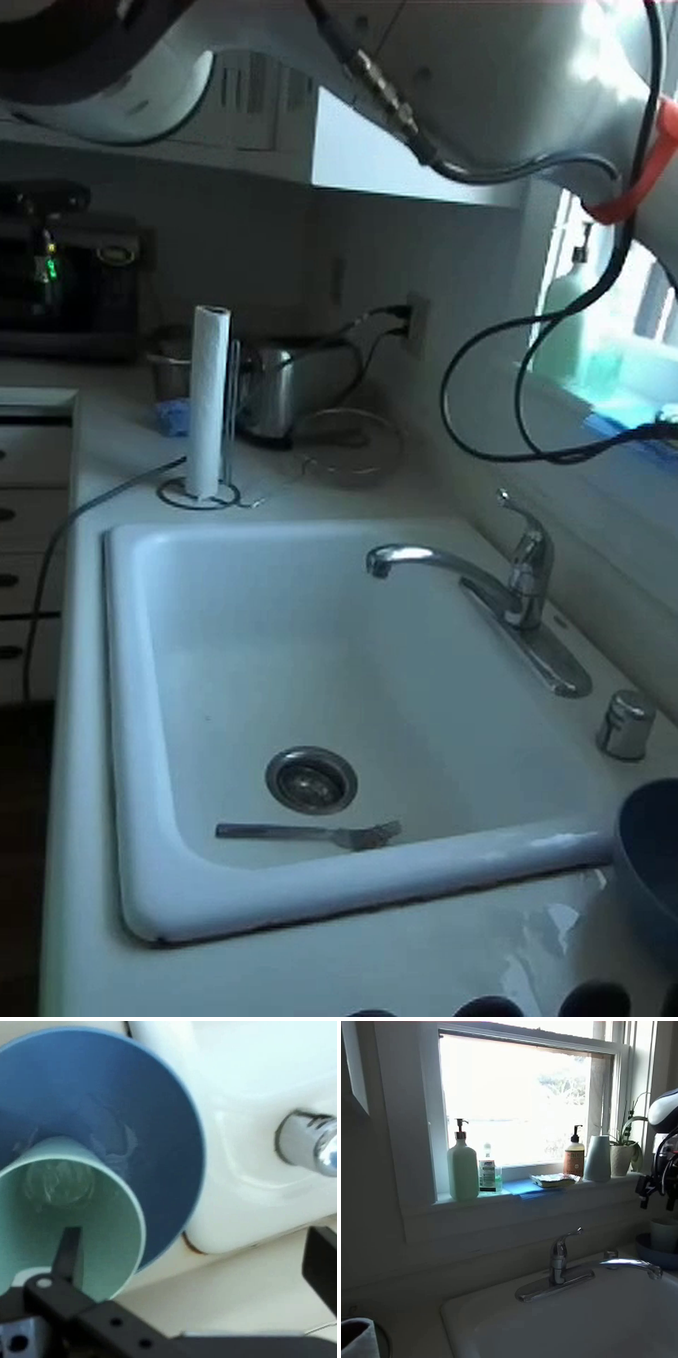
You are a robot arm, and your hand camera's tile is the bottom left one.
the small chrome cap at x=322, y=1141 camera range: 30.3 cm.
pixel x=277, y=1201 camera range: 37.3 cm.
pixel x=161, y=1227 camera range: 29.3 cm.
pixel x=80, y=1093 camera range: 28.9 cm.
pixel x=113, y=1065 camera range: 26.6 cm.
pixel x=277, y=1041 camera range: 33.2 cm.
